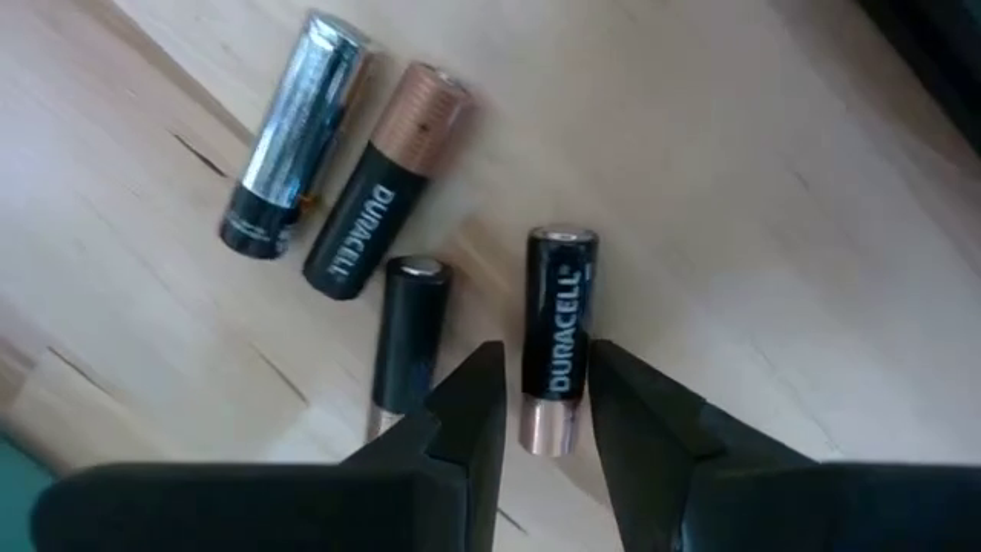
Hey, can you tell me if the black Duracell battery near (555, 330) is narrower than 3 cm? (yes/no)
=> yes
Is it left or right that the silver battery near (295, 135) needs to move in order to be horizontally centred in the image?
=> right
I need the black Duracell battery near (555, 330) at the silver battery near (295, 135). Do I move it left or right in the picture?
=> left
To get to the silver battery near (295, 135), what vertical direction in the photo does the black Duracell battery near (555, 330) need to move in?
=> up
